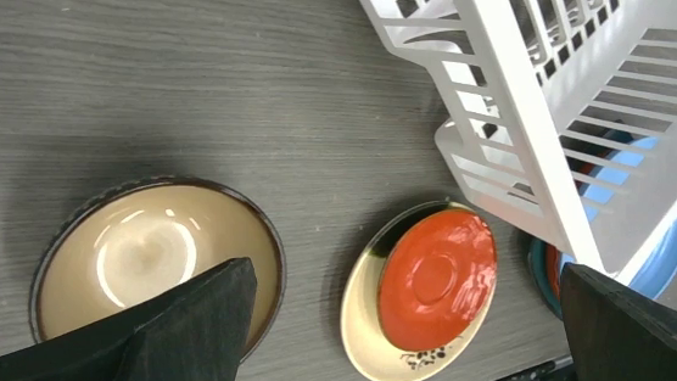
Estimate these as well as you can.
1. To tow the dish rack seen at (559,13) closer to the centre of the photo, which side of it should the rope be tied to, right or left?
left
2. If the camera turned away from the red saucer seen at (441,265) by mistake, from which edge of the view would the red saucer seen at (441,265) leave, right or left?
right
